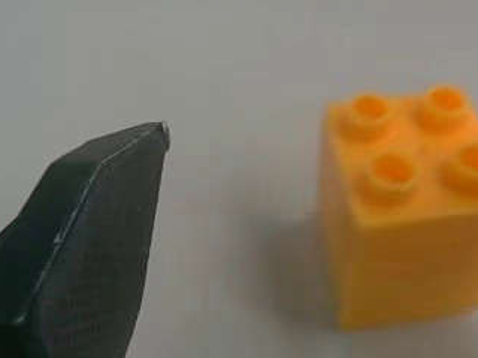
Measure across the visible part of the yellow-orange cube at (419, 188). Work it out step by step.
Physical size ≈ 4.8 cm
Endpoints: (406, 95), (437, 316)
Size in the image = √((437 - 406)² + (316 - 95)²) = 223 px
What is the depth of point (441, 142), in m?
0.120
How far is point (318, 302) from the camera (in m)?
0.127
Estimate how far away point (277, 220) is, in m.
0.141
